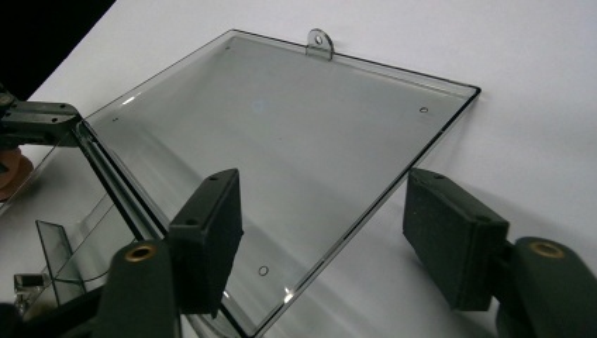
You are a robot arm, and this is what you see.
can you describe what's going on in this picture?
a clear, smoky-looking plastic panel with a small hanging tab lies on a white surface. two black gripper fingers reach in from the bottom, one on each side of the panel's near edge. there's more clear plastic and some dark hardware over on the left.

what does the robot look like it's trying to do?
probably grasp the clear plastic panel

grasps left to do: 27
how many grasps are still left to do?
there are 27 grasps left to do.

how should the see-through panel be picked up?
gently, by its edges

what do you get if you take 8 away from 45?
37

How much distance lies between the spot at pixel 520,38 and the point at 282,162, point to point? (in cm)
11.8

